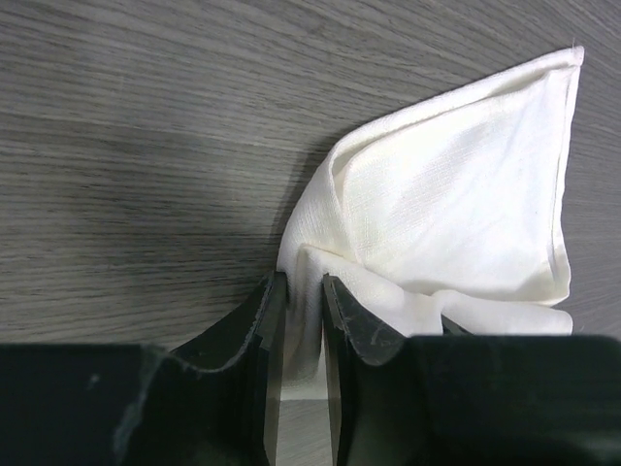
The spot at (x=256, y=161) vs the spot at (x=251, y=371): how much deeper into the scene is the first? The spot at (x=256, y=161) sits 2.0 inches further back.
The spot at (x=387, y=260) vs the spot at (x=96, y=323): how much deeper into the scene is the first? The spot at (x=387, y=260) sits 2.5 inches further back.
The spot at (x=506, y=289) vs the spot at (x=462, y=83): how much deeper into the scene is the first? The spot at (x=506, y=289) sits 3.2 inches further back.
